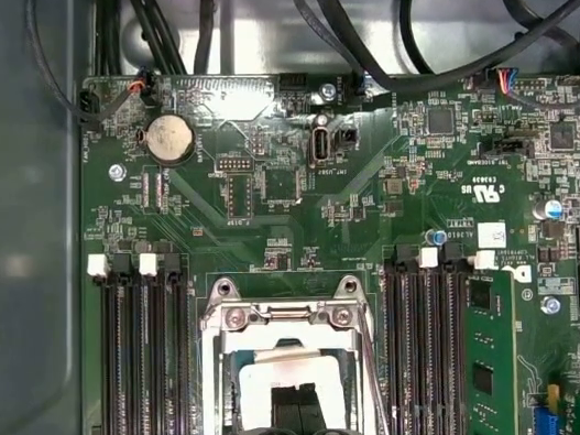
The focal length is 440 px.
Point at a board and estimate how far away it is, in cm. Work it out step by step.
Position in the image: (457, 165)
Edge pixels: (84, 277), (578, 281)
Size in the image = √((578 − 84)² + (281 − 277)²) = 494 px
Actual size ≈ 22.4 cm
Depth = focal length × actual size ÷ size in the image = 440 × 22.4 ÷ 494 = 20.0 cm
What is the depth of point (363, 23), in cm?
21.4
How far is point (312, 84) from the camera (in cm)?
19.9
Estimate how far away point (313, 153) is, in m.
0.18
